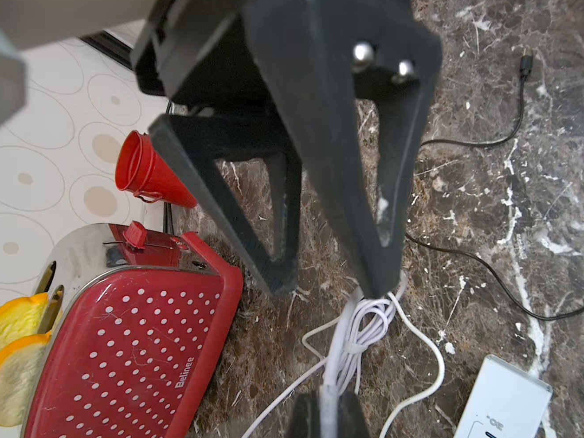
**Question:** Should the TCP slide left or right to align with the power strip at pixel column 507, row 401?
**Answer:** right

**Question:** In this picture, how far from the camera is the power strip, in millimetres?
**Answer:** 211

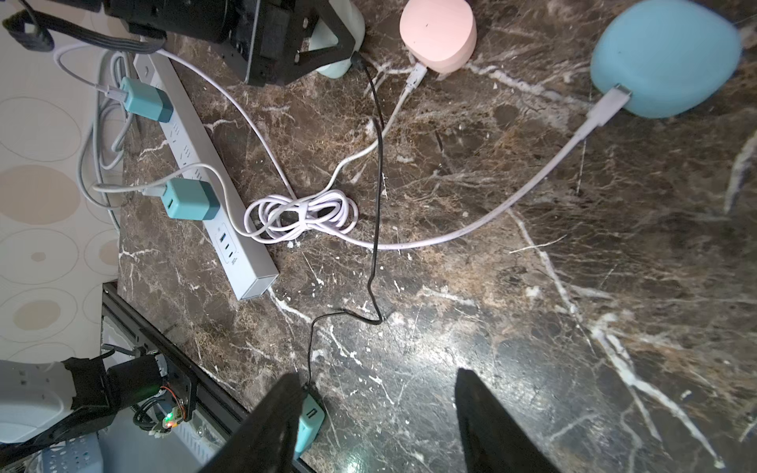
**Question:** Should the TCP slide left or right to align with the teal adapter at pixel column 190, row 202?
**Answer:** left

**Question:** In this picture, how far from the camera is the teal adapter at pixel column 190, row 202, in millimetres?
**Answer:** 286

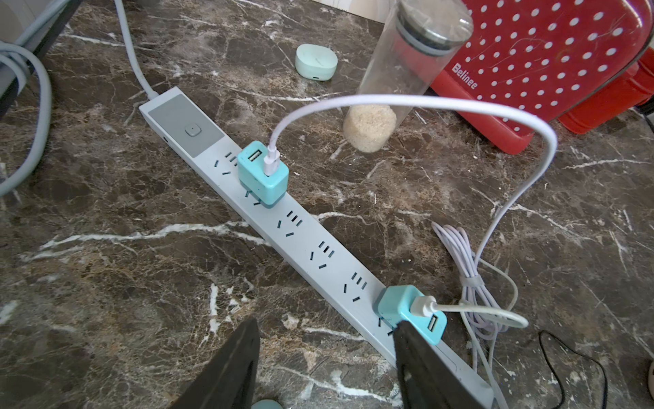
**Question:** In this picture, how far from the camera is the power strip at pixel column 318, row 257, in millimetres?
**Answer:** 217

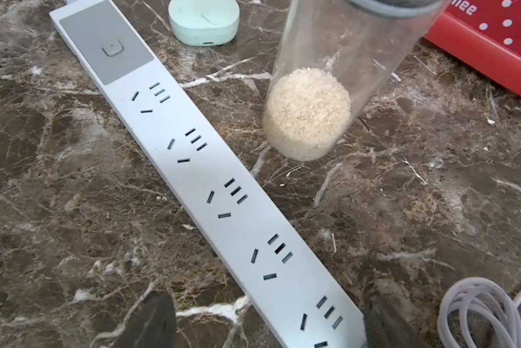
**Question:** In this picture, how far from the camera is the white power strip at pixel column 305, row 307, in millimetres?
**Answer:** 168

